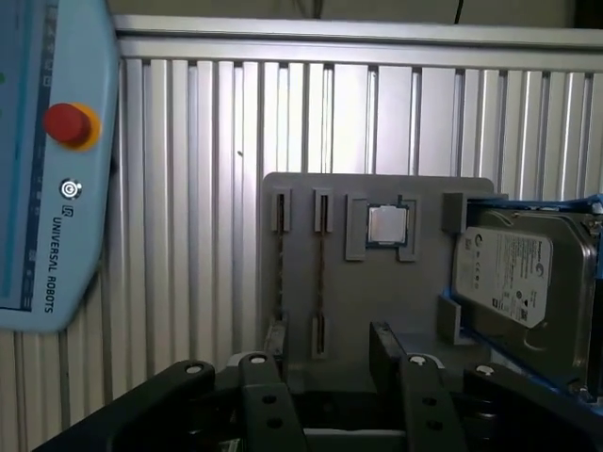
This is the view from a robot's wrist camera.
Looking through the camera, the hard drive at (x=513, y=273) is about 24.8 cm away.
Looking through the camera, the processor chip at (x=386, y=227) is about 32.0 cm away.
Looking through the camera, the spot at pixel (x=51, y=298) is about 30.1 cm away.
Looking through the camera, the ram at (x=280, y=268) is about 33.1 cm away.
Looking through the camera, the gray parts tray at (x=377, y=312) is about 33.7 cm away.
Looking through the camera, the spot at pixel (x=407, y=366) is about 10.6 cm away.
